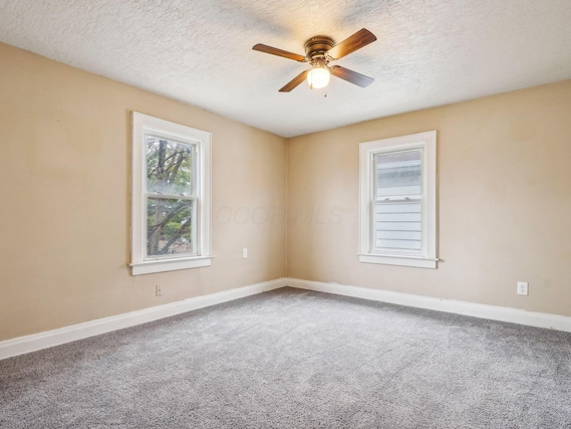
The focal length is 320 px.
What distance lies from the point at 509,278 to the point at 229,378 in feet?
10.1

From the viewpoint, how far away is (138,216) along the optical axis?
328cm

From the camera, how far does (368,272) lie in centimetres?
440

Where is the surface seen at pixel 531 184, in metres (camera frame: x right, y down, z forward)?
(2.54, -0.31, 3.33)

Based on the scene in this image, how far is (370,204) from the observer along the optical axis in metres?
4.44

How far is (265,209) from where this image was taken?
4881mm

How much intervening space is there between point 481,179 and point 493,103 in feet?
2.72

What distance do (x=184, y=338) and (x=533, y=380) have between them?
269 cm

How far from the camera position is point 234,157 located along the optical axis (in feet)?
14.4

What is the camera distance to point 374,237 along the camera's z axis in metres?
4.44

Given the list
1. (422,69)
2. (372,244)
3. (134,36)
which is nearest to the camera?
(134,36)

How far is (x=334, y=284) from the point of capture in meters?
4.71

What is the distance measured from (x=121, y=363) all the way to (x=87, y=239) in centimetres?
121

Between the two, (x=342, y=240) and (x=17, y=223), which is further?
(x=342, y=240)

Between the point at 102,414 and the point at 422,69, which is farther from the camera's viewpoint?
the point at 422,69

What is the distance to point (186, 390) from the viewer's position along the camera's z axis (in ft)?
6.49

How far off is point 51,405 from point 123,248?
160 centimetres

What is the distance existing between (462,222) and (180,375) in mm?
3340

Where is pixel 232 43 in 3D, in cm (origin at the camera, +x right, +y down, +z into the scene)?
(-42, -134, 248)

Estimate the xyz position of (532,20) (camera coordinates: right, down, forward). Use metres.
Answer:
(1.69, -1.33, 2.20)

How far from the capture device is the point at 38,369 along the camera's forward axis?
2235mm

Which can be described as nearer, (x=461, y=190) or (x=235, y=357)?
(x=235, y=357)

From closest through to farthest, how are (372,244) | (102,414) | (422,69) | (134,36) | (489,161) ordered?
(102,414) < (134,36) < (422,69) < (489,161) < (372,244)
